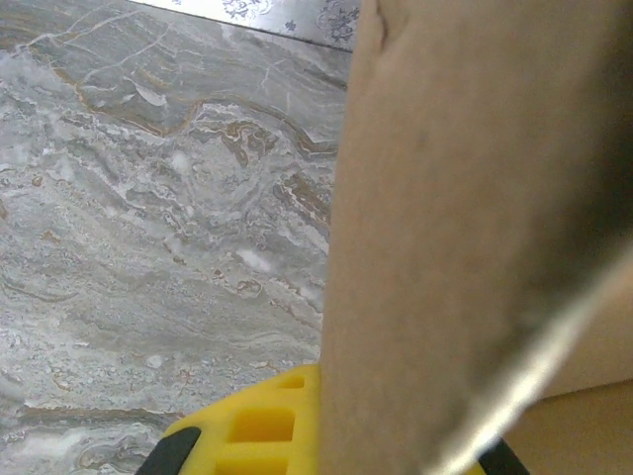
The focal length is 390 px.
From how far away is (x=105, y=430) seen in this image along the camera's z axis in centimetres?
28.0

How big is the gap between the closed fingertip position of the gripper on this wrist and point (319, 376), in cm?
1.5

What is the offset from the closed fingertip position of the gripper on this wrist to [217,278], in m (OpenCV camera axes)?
(-0.091, 0.000, 0.242)

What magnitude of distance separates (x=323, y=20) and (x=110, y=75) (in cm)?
22.0

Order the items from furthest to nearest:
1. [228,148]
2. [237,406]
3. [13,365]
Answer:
1. [228,148]
2. [13,365]
3. [237,406]

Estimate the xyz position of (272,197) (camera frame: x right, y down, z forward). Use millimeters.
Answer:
(-47, -39, 371)

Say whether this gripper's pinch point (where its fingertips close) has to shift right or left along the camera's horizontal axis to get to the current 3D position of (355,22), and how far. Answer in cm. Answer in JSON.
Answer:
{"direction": "right", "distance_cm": 3.5}

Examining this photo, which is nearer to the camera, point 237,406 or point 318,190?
point 237,406

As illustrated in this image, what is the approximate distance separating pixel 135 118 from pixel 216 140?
0.239 feet

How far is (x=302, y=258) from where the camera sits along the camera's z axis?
365 mm

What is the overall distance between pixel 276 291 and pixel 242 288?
1.19 inches

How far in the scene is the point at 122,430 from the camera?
11.16 inches

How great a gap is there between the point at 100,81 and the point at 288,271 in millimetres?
241

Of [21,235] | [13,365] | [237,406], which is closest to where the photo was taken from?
[237,406]

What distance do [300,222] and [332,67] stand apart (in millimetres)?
190

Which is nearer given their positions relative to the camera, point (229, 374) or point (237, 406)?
point (237, 406)

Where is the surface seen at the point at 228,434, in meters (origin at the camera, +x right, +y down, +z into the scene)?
(-0.015, 0.032, 0.062)

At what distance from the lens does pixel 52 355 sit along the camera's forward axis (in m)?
0.28

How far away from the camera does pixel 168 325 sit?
312mm

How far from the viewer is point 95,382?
0.938 feet

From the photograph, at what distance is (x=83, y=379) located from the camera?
11.17 inches

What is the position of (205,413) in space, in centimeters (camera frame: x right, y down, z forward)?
(-2.0, 3.1, 6.8)

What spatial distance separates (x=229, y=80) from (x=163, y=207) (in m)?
0.15

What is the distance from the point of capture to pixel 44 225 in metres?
0.30

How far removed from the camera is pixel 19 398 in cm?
26.9

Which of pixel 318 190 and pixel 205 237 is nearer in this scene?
pixel 205 237

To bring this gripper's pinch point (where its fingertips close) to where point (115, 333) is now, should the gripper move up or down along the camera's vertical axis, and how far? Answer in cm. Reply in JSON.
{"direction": "down", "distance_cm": 3.9}
